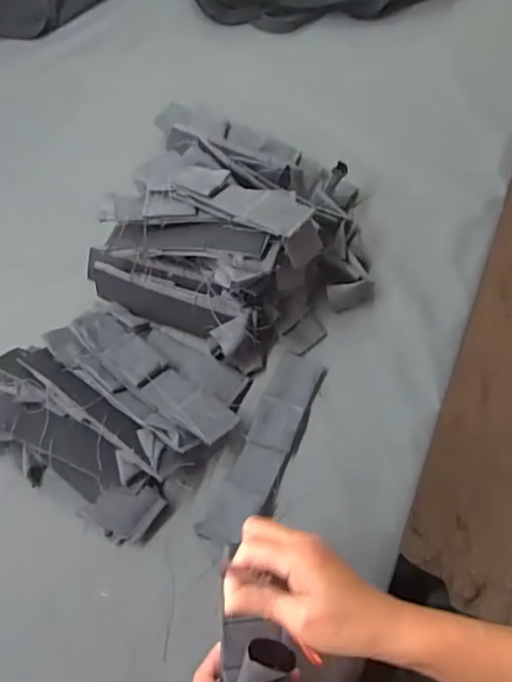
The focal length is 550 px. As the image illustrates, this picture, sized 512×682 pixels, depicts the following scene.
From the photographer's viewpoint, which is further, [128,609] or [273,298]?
[273,298]

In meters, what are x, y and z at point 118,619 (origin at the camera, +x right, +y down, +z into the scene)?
(-0.123, 0.252, 0.505)

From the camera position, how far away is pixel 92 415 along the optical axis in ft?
1.743

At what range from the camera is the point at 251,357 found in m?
0.581

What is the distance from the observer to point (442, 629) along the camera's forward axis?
341 mm

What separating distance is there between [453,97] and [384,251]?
11.35 inches

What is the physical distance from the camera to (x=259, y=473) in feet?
1.735

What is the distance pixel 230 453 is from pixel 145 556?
0.122 metres

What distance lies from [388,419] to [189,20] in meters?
0.719

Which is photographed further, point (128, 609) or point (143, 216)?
point (143, 216)

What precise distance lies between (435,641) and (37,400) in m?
0.417

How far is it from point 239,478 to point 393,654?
226 millimetres

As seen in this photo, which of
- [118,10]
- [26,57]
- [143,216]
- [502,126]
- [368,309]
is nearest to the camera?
[143,216]

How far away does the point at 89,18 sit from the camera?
89.2 cm

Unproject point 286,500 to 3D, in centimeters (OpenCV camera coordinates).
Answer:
(3.0, 15.3, 52.9)

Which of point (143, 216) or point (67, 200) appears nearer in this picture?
point (143, 216)

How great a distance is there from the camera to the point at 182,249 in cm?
54.1

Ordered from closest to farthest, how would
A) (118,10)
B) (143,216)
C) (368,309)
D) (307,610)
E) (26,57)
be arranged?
(307,610)
(143,216)
(368,309)
(26,57)
(118,10)

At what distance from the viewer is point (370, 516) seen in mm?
511

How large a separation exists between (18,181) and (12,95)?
0.114m

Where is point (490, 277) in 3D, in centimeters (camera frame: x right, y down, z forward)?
(67.5, -18.4, 156.1)

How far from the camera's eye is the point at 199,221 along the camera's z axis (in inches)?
21.72

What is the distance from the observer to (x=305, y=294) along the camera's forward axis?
610 mm
